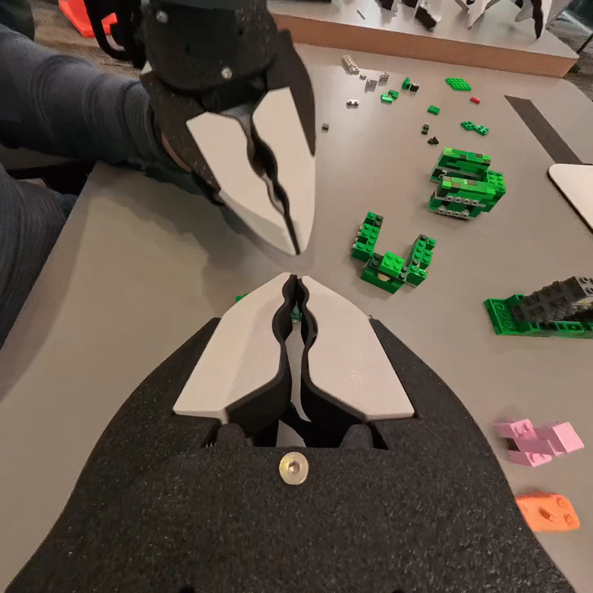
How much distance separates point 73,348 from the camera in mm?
168

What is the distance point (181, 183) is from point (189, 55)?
0.131 meters

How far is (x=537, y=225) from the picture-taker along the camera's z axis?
282 mm

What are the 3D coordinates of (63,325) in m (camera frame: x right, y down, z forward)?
(-0.163, 0.021, 0.174)

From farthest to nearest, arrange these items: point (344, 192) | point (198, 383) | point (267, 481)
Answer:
point (344, 192)
point (198, 383)
point (267, 481)

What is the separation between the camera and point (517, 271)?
0.807ft

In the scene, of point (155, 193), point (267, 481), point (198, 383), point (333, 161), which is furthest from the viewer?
point (333, 161)

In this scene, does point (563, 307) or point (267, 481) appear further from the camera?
point (563, 307)

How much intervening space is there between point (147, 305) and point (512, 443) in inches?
10.97

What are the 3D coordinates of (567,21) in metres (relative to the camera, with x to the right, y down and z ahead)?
(3.375, -3.417, 3.095)

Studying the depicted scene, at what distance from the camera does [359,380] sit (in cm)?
7.2

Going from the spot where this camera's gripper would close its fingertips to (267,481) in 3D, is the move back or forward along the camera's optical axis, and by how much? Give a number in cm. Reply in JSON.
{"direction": "back", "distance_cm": 9.6}

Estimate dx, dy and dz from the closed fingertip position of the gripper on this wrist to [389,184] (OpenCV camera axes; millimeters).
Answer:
(106, -119, 141)

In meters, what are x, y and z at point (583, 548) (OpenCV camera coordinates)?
(0.172, 0.151, 0.149)

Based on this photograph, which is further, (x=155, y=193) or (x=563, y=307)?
(x=155, y=193)

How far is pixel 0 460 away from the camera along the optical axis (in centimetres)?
13.8

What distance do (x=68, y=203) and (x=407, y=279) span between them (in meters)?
0.329

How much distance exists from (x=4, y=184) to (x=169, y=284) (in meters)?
0.131

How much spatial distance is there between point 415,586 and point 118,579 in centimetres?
4.4

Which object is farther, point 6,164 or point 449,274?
point 6,164

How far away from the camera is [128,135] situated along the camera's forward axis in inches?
8.55

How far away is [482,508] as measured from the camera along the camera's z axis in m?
0.048

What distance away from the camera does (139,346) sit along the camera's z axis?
0.174 metres

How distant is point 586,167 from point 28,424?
642 millimetres

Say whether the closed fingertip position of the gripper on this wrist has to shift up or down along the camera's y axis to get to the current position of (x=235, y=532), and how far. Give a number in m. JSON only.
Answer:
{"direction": "down", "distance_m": 0.049}

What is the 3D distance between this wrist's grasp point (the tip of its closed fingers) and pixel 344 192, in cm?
17.2

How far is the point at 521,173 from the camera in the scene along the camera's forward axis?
0.325 meters
